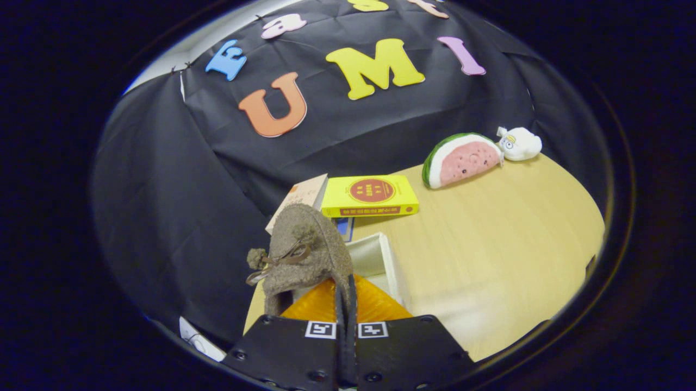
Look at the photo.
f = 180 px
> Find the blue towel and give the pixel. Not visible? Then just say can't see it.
can't see it
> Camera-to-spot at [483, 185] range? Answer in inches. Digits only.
17.1
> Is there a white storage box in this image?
yes
